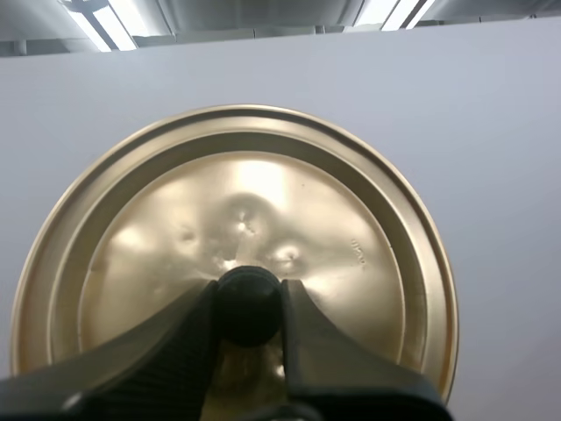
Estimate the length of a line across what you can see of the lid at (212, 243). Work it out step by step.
Physical size ~ 16.2 cm
Endpoints: (39, 233), (446, 257)
Apparent size = sqrt((446 - 39)**2 + (257 - 233)**2) = 408 px
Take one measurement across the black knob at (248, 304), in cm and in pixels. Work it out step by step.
Physical size ~ 2.9 cm
Endpoints: (248, 266), (248, 346)
Apparent size = 346 - 266 = 80 px
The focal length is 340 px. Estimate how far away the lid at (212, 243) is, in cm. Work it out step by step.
Depth = focal length * physical size / apparent size = 340 * 16.2 / 408 = 13.5 cm
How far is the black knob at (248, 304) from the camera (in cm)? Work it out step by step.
Depth = focal length * physical size / apparent size = 340 * 2.9 / 80 = 12.3 cm
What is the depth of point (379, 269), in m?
0.145
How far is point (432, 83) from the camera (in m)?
0.423
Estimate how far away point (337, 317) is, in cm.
13.9
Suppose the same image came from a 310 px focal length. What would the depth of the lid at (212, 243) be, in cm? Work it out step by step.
Depth = focal length * physical size / apparent size = 310 * 16.2 / 408 = 12.3 cm
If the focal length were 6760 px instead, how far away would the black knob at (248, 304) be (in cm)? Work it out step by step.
Depth = focal length * physical size / apparent size = 6760 * 2.9 / 80 = 245.1 cm
